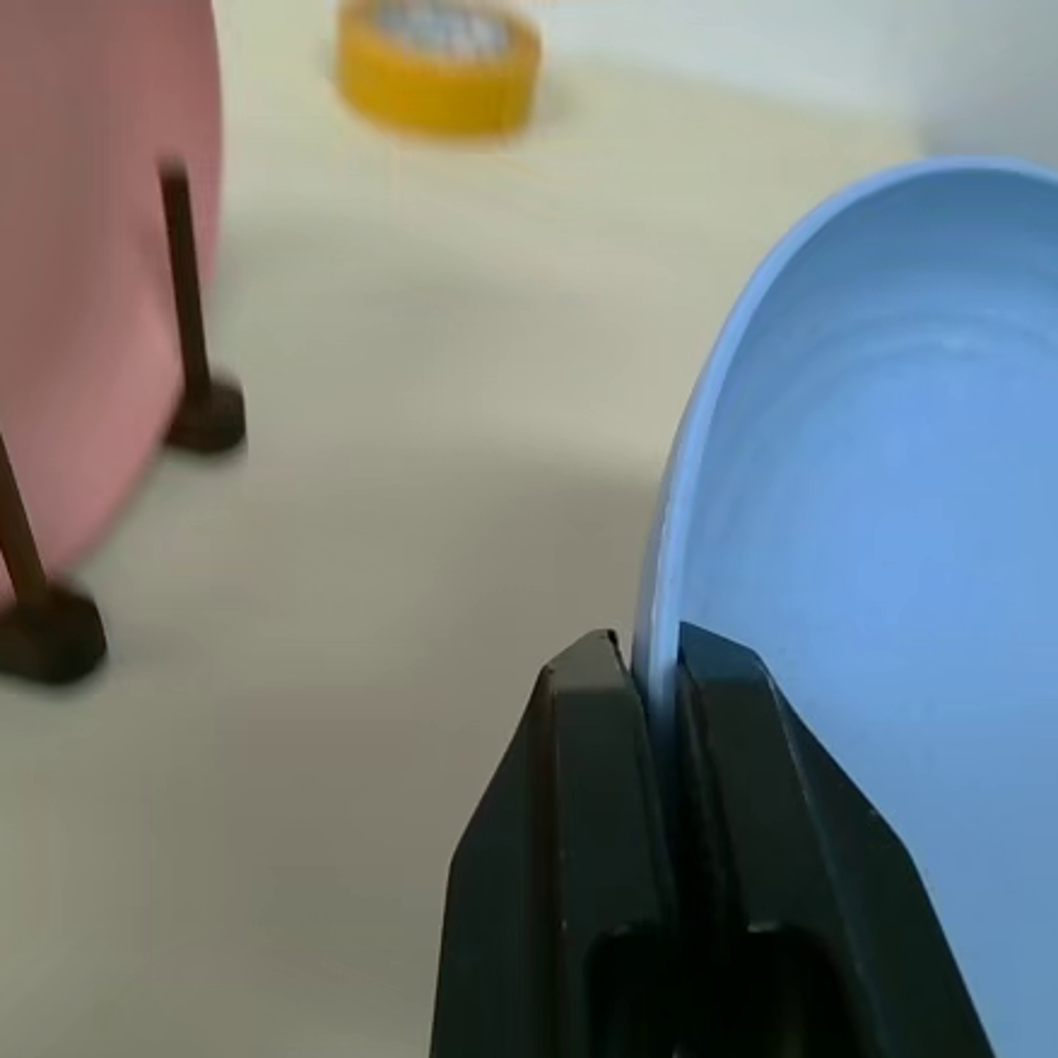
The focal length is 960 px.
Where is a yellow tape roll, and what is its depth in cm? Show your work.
Pixel: (425, 66)
Opposite edges: (338, 68), (536, 68)
Apparent span = 536 − 338 = 198 px
True span ≈ 10.5 cm
Depth = focal length × true span / apparent span = 960 × 10.5 / 198 = 50.9 cm
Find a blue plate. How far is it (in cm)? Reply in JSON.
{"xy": [998, 480], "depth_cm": 15.4}
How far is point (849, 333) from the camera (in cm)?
14.2
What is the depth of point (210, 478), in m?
0.307
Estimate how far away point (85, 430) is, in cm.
28.2
